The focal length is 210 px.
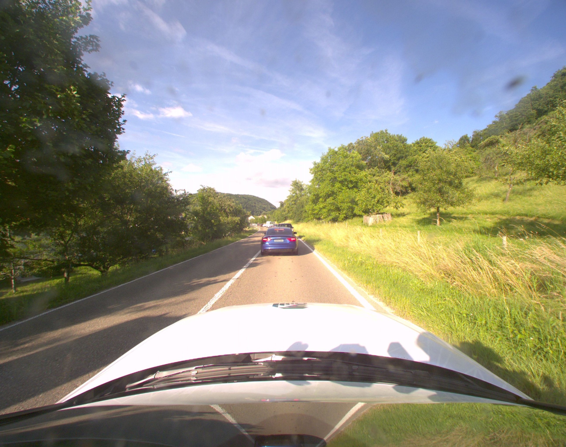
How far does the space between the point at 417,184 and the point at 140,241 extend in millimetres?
17323

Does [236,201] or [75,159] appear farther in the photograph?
[236,201]

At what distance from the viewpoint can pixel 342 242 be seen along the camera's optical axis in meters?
12.4

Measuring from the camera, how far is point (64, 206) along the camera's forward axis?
602 centimetres

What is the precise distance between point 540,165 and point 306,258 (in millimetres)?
8118

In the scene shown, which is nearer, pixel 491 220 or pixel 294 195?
pixel 491 220

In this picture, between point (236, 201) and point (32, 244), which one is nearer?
point (32, 244)

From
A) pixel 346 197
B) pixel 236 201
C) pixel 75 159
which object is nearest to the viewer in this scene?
pixel 75 159

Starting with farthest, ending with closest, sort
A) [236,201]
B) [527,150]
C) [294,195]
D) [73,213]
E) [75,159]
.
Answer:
[294,195], [236,201], [527,150], [73,213], [75,159]

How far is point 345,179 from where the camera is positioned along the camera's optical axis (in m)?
31.1

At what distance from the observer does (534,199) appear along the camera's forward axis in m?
15.9

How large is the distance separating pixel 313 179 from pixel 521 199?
21.5 meters

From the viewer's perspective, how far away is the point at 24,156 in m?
5.58

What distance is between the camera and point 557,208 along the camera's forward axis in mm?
11753

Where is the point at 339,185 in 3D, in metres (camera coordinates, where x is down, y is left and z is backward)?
(-5.31, -7.65, -31.10)

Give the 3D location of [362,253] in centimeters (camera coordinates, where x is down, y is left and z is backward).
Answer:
(128, -314, -880)

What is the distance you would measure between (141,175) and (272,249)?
7834 millimetres

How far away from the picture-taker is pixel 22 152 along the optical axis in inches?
184

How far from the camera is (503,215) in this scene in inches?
572

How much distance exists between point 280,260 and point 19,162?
8164 millimetres

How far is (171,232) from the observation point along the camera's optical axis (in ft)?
33.9

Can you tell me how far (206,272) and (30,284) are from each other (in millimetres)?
13091

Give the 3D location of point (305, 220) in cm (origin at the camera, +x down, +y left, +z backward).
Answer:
(-49, -490, -5645)
